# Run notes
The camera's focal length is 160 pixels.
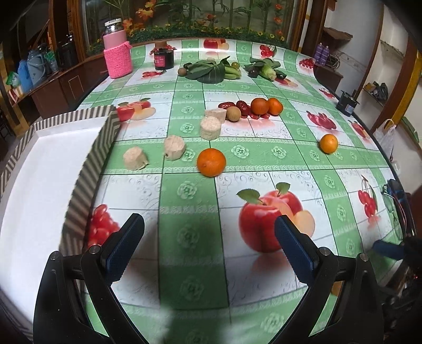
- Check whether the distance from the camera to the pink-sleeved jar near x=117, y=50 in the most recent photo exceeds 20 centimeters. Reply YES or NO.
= YES.
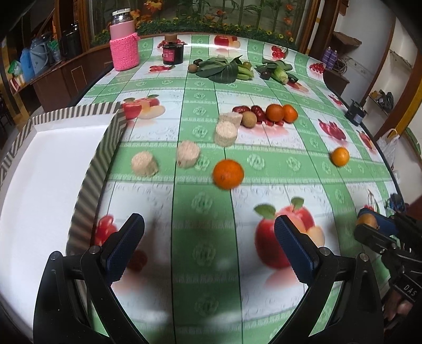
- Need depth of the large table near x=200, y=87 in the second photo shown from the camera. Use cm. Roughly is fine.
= 29
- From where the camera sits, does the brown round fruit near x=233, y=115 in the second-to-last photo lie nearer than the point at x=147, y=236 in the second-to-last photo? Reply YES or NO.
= NO.
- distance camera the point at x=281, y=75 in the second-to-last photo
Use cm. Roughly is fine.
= 39
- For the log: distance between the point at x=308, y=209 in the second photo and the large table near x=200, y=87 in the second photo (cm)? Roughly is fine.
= 28
